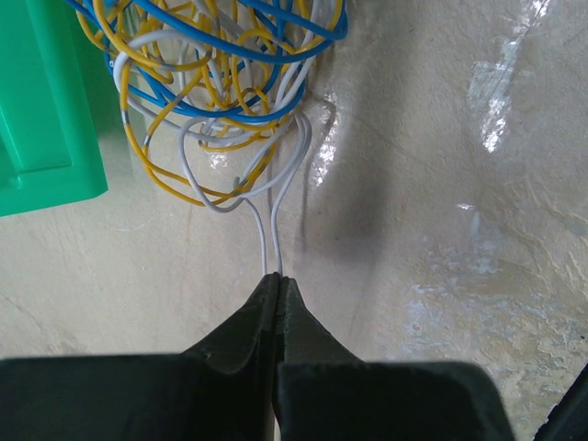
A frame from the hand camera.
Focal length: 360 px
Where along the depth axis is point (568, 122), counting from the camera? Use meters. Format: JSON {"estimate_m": 0.111}
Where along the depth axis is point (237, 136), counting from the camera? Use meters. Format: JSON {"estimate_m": 0.139}
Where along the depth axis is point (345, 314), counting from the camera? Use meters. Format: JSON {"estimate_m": 0.176}
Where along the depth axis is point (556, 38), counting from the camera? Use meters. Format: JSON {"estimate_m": 0.102}
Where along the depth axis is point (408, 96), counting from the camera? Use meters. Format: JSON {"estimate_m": 0.121}
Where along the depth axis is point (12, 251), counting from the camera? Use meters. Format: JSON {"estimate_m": 0.234}
